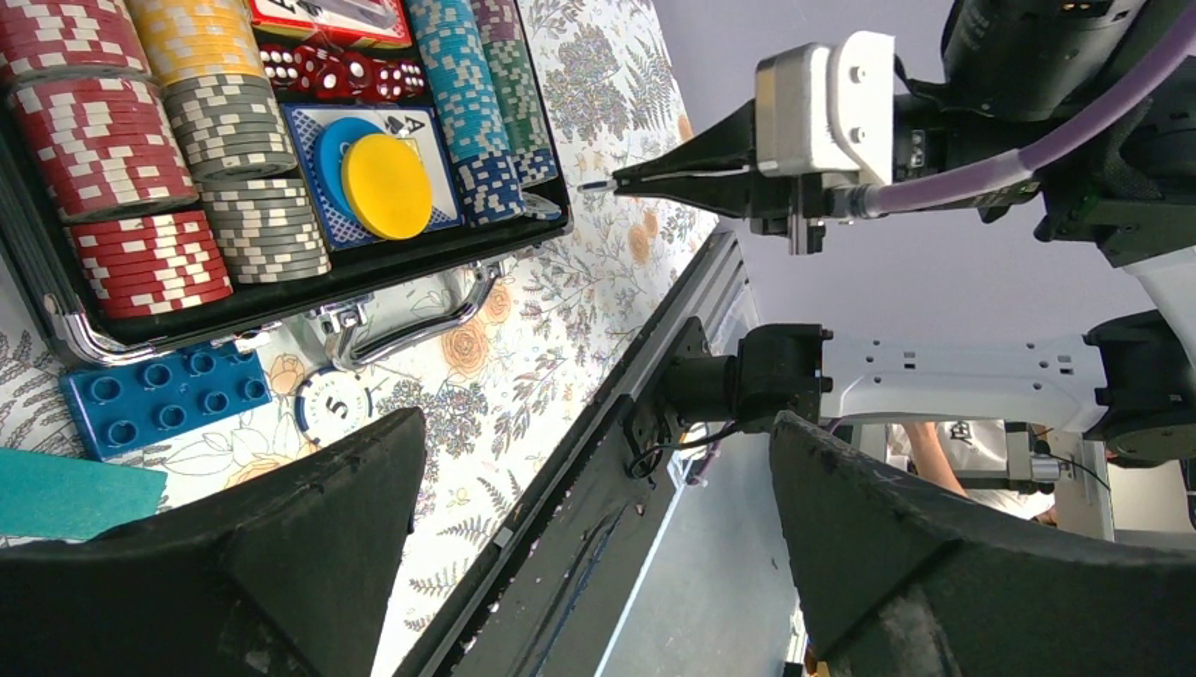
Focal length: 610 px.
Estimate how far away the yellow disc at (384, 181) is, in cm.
27.2
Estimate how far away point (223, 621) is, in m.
0.071
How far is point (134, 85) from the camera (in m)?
0.193
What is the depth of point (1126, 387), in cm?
42.3
